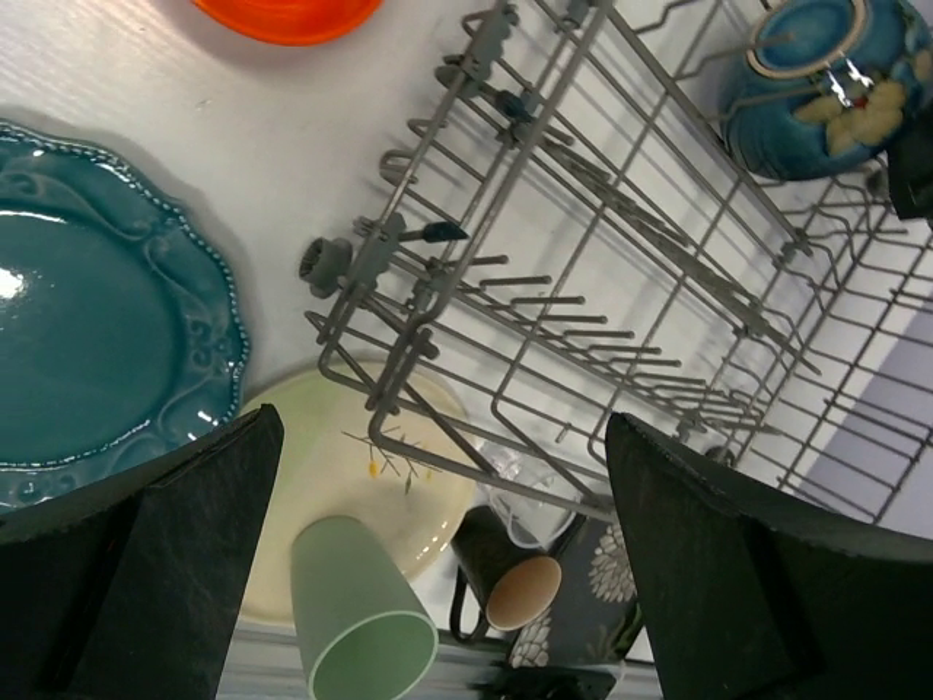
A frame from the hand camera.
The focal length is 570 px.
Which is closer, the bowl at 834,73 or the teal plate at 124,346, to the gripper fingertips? the teal plate
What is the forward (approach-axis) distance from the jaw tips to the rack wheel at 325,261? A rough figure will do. 15 centimeters
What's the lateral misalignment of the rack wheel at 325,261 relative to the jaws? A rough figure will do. left: 7 centimeters
